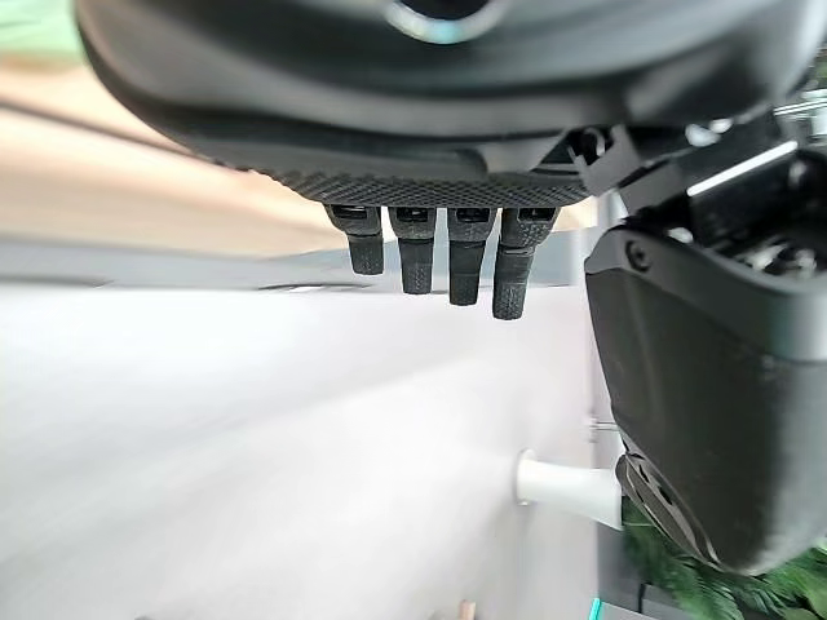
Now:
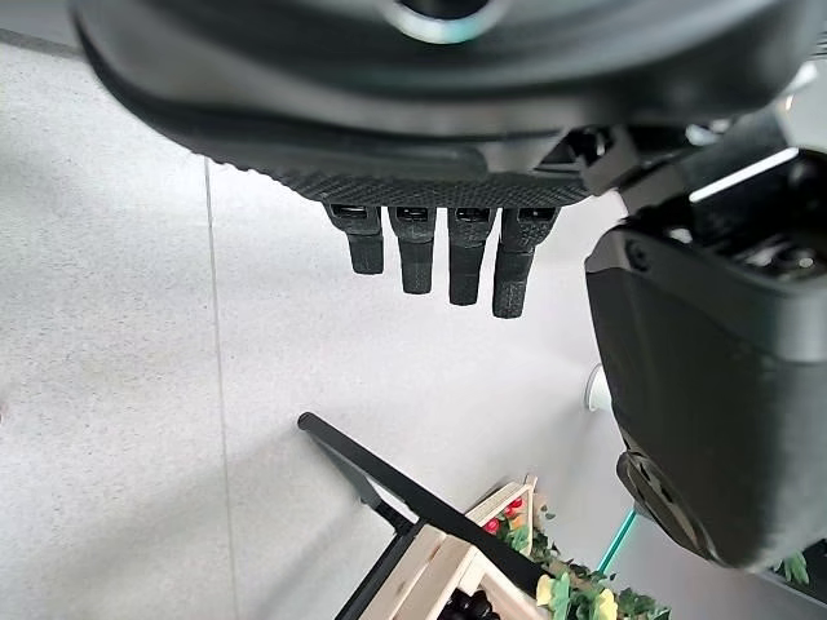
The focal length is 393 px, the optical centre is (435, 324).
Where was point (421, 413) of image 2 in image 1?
[297, 581]
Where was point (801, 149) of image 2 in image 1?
on the gripper
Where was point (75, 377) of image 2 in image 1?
out of view
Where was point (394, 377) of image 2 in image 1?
[251, 549]
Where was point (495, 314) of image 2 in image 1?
moved
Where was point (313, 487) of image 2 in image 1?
out of view
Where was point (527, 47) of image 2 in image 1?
on the gripper
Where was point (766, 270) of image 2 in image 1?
on the gripper
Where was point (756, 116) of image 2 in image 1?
on the gripper
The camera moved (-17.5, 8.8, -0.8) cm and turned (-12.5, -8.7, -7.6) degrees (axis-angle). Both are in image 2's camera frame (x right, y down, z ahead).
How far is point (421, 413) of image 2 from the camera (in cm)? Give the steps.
Same point in image 1: (297, 581)
Lens distortion: small
Without the rotation = (297, 581) rotated by (12.5, 8.7, 7.6) degrees = (349, 451)
Shift in x = 349 − 421 = -72 px
Pixels from centre = 349 − 435 = -86 px
Depth = (focal length × move right − pixels from centre × move ahead) ÷ shift = (393 × (-17.5) − (-86) × (-0.8)) ÷ (-72) = (-6877.5 − 68.8) ÷ (-72) = -6946.3 ÷ (-72) = 96.5 cm
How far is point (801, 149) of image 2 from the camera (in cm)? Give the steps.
Same point in image 1: it moves with the camera, so can't triangulate
Depth by eye ≈ 5.2 cm
